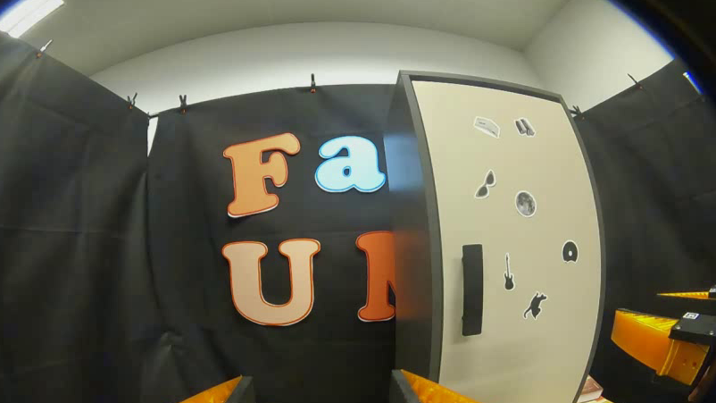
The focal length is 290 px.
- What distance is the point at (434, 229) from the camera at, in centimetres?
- Approximately 41.9 cm.
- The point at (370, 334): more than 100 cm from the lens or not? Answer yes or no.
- No.
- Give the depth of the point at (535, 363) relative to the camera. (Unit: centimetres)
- Approximately 36.8 cm.
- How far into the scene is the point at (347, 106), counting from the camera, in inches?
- Approximately 44.7 in.
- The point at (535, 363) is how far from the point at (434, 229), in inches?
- Approximately 13.8 in.
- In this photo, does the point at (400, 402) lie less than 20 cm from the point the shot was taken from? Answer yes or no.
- Yes.
